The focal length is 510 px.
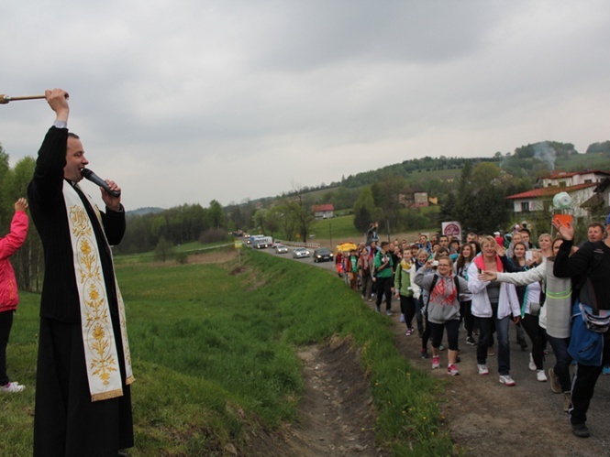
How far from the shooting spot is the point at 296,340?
13509 mm

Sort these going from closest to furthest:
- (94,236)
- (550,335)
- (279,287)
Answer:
(94,236), (550,335), (279,287)

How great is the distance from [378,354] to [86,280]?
6800 millimetres

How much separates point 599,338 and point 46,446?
4.82 m

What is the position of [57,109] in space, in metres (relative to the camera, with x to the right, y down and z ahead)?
(-1.43, -0.69, 2.94)

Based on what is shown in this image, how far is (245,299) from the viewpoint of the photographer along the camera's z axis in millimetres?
27030

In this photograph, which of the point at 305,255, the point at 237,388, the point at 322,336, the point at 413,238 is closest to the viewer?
the point at 237,388

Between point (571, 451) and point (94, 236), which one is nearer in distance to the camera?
point (94, 236)

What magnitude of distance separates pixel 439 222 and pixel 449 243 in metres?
55.5

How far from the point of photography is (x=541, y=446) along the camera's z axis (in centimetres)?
527

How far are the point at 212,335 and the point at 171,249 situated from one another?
2675 inches

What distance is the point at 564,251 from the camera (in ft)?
17.2

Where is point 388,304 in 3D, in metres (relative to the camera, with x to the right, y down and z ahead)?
(2.35, 2.14, 14.22)

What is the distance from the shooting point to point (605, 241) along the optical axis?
513 centimetres

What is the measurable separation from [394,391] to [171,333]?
5658mm

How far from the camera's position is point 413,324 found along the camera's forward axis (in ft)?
41.3

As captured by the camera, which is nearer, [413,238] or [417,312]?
[417,312]

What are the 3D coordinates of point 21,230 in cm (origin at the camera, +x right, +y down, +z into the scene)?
(-272, 2, 486)

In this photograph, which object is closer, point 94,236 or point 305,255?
point 94,236

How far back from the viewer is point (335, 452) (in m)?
6.64

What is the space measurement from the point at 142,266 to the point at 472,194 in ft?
147

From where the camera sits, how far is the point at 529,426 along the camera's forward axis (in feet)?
18.9

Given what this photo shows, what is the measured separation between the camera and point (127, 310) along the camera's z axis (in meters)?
20.0
